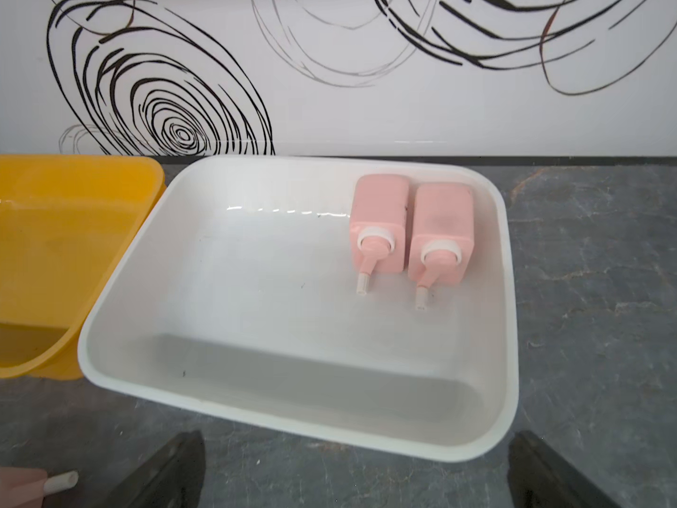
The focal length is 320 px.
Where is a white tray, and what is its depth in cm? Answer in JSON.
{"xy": [302, 425], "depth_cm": 21.3}
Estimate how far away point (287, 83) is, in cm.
41.7
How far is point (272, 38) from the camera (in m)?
0.38
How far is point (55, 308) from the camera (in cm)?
36.8
